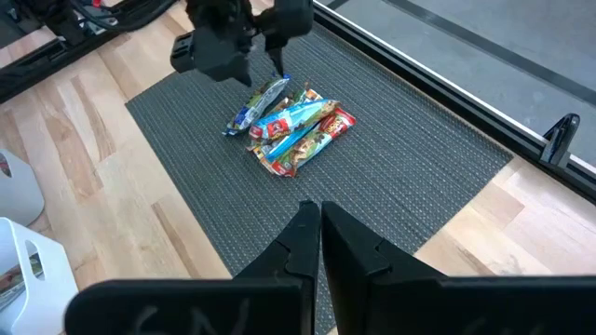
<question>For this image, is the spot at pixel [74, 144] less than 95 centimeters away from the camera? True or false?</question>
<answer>true</answer>
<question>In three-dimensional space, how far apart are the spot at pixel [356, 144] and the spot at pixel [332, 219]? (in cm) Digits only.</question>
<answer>33.6</answer>
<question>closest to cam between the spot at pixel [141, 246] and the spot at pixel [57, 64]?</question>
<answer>spot at pixel [141, 246]</answer>
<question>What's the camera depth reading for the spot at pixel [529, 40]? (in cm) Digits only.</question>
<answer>150.8</answer>
